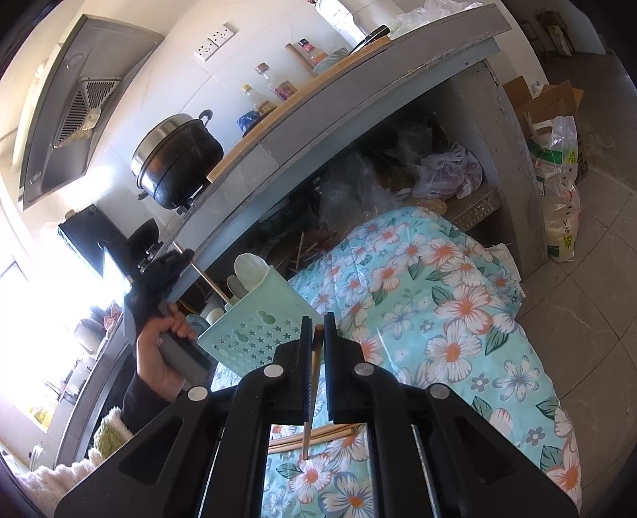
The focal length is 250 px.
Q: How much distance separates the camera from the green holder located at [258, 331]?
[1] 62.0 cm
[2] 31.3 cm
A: [2] 31.3 cm
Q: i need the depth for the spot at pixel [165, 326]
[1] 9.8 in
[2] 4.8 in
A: [1] 9.8 in
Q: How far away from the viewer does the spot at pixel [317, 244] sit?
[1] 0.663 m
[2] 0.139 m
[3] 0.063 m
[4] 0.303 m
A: [1] 0.663 m
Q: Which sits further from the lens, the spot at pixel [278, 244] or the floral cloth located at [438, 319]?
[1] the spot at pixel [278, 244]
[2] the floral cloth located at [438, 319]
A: [1] the spot at pixel [278, 244]
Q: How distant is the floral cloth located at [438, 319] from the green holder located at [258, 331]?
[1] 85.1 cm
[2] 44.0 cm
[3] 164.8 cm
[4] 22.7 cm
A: [4] 22.7 cm
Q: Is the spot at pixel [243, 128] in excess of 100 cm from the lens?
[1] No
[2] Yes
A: [1] No
